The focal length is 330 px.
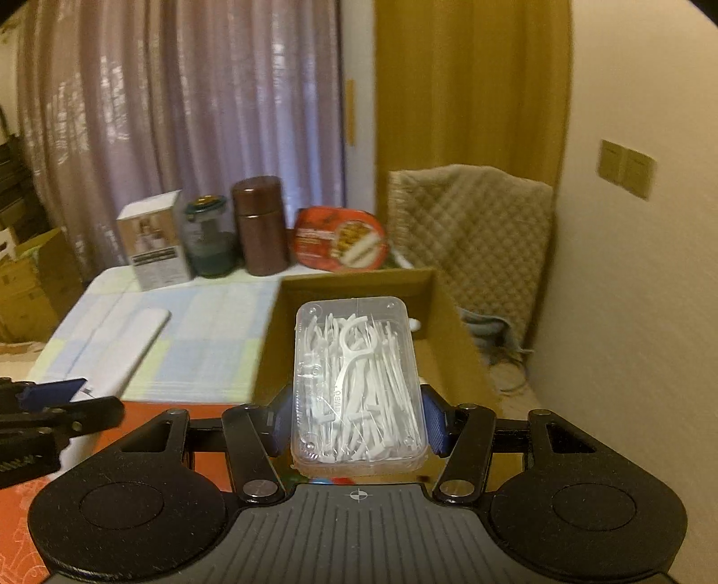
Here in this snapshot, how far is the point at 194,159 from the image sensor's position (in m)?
1.294

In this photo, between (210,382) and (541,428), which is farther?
(210,382)

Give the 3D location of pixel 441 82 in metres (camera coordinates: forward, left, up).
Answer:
(0.579, -0.179, 0.487)

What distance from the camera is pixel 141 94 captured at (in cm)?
106.1

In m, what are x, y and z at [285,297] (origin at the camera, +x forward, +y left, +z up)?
(0.445, 0.096, 0.019)

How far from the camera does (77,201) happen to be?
4.185 ft

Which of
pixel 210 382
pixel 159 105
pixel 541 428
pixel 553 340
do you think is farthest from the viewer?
pixel 159 105

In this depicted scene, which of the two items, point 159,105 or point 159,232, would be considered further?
point 159,105

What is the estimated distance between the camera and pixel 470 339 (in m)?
0.328

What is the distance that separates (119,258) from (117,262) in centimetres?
3.0

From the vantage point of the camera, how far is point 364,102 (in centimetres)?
72.3

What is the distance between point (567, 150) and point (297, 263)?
0.742m

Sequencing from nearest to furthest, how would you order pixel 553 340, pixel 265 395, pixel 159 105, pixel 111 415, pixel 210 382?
pixel 111 415
pixel 265 395
pixel 210 382
pixel 553 340
pixel 159 105

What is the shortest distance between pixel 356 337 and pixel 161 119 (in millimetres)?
1556

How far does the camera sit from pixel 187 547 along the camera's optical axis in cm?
3.8

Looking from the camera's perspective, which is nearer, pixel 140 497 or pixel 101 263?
pixel 140 497

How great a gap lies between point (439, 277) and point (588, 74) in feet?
2.230

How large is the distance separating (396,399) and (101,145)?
1.862m

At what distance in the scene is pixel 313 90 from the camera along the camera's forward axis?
1.240m

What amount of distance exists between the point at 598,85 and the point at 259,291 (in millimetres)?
899

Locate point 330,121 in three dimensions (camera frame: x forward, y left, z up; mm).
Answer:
(1299, 115, 830)

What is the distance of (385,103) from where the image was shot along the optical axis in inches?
23.78

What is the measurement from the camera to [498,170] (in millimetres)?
672
